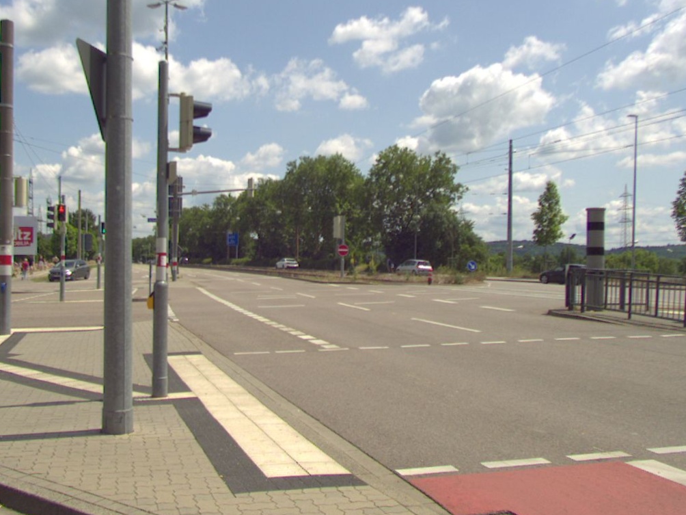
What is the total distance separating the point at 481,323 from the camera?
15578 millimetres

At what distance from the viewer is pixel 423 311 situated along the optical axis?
63.9 ft

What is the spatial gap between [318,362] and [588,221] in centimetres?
1033

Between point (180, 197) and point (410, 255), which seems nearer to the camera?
point (180, 197)

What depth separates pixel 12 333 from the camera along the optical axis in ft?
45.3

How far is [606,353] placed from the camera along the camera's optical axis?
10698mm

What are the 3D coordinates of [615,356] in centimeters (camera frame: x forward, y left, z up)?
(1053, -391, -140)

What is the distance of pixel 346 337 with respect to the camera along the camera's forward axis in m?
12.9

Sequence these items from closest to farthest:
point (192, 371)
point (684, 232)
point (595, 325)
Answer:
point (192, 371)
point (595, 325)
point (684, 232)

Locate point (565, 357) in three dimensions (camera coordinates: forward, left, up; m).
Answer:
(10.39, -3.17, -1.41)

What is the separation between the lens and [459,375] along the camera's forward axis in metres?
8.82

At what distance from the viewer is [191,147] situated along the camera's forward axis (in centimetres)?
705

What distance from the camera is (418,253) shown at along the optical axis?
79.0 meters

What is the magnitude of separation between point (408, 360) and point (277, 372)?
7.18 feet

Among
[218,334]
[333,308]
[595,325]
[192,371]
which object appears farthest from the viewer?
[333,308]

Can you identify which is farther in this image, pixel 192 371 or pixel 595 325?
pixel 595 325

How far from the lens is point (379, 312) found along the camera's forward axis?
1900 centimetres

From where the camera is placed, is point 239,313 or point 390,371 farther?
point 239,313

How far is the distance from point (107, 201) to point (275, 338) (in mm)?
7659

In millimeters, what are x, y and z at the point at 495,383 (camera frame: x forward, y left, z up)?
(8262, -1744, -1426)

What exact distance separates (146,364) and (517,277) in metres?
57.3

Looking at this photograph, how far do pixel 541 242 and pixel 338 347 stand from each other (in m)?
52.6

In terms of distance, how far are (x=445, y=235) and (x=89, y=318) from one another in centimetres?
6119
